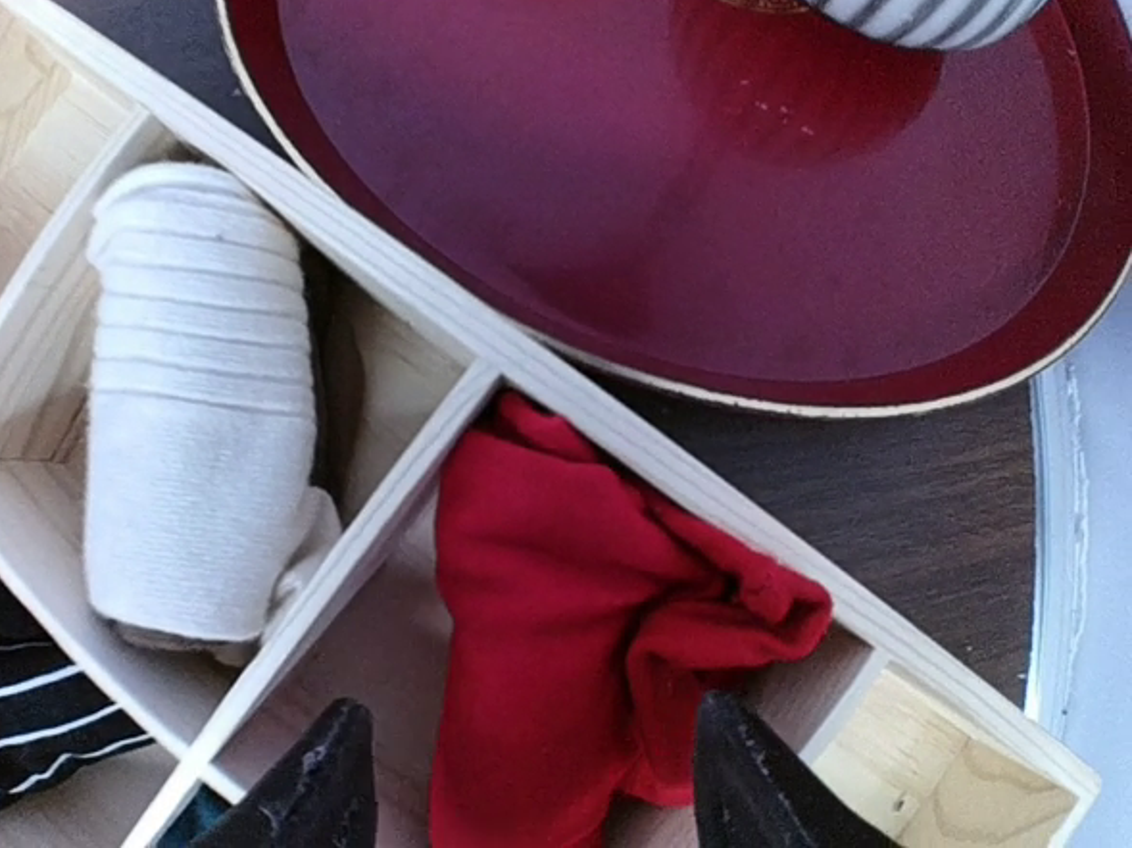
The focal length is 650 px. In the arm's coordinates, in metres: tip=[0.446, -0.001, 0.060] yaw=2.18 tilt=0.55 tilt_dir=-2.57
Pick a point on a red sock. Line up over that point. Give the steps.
Red sock: pixel (600, 606)
Going straight down, the gripper lands at: (535, 718)
Error right in the image ≈ 0.011 m
Error up in the image ≈ 0.021 m
Image right, in the arm's axes = (cos(yaw), sin(yaw)) = (cos(2.18), sin(2.18)) = (-0.572, 0.820)
Image up, in the arm's axes = (-sin(yaw), cos(yaw)) = (-0.820, -0.572)
Move = error right × image right + error up × image up = 0.011 × (-0.572, 0.820) + 0.021 × (-0.820, -0.572) = (-0.024, -0.003) m
Target = tip + move = (0.446, -0.001) + (-0.024, -0.003) = (0.422, -0.004) m
Distance to move = √((-0.024)² + (-0.003)²) = 0.024 m
Lined up already (within 0.02 m)? 0.024 ≥ 0.02, so no
